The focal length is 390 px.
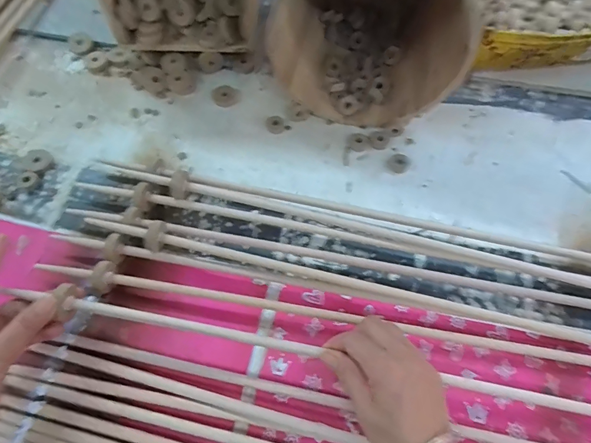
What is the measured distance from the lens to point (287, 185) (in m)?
0.51

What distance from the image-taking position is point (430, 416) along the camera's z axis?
31.7 centimetres

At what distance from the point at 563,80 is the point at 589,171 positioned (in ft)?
0.50

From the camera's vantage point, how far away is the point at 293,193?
1.650 feet

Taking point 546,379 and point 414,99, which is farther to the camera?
point 414,99

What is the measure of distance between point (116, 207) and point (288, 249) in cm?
22.6

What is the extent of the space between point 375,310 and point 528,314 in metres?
0.16

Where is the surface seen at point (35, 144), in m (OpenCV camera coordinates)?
(-0.351, -0.104, 0.511)

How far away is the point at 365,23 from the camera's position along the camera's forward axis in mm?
583

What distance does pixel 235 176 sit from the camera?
516 mm

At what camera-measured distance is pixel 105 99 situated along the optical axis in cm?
55.8

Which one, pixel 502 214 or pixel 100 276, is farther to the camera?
pixel 502 214

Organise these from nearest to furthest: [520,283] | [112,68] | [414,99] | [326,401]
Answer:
[326,401]
[520,283]
[414,99]
[112,68]

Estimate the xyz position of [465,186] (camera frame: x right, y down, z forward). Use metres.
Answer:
(0.215, -0.045, 0.506)

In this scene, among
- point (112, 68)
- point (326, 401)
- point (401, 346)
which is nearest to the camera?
point (401, 346)

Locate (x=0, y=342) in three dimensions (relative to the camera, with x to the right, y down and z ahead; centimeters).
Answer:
(-25.1, 10.3, 32.2)

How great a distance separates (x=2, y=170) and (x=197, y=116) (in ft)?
0.87

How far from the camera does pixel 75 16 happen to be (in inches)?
24.64

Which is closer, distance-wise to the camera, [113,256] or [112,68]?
[113,256]

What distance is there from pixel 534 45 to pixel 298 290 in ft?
1.49

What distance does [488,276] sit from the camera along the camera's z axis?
45.4 cm

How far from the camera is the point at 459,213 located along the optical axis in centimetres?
49.2

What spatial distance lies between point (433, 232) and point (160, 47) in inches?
17.85
